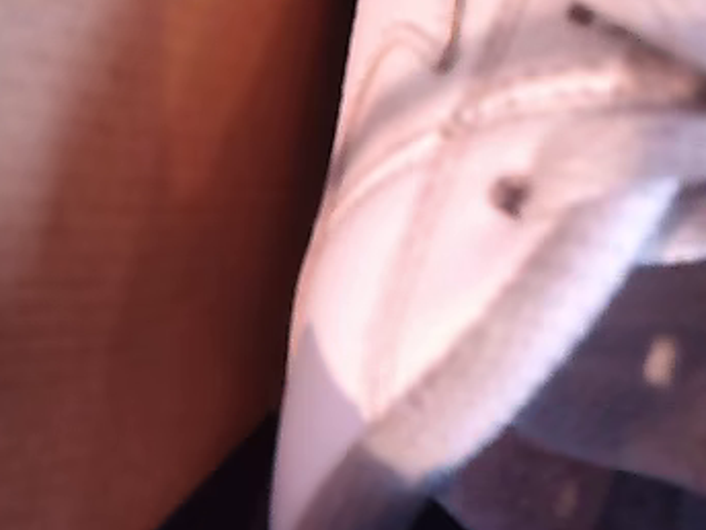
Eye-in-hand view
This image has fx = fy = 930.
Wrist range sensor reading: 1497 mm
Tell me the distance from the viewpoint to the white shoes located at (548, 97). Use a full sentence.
From the lens, the white shoes located at (548, 97) is about 3.4 inches away.
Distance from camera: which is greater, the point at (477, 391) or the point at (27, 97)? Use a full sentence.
From the camera's viewpoint, the farther of the point at (477, 391) and the point at (27, 97) is the point at (27, 97).
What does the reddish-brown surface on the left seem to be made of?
Wood
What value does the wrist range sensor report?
1497 mm
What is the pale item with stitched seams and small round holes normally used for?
Wearing on a foot
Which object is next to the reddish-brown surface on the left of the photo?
A white shoe
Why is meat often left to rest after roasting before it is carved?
Resting helps the meat keep its juices when it is cut.
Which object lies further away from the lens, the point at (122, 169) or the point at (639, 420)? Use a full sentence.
Of the point at (122, 169) and the point at (639, 420), the camera is farther from the point at (639, 420).
